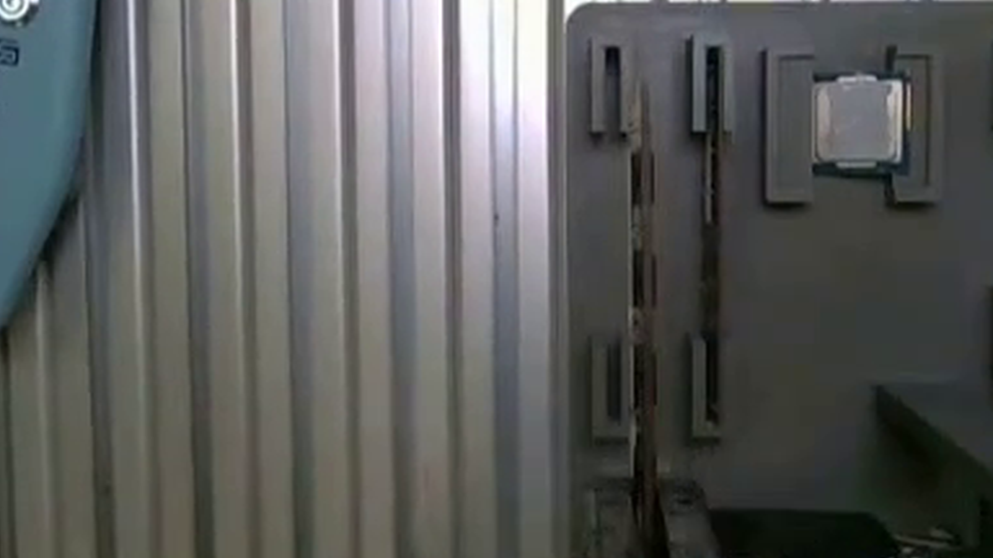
If the camera had to dodge the grey fixture plate located at <877, 300>, which way should it dodge, right or left?
left
If the image were rotated a full 360 degrees, which side would the small square chip located at <857, 125> be on, left or right?
right
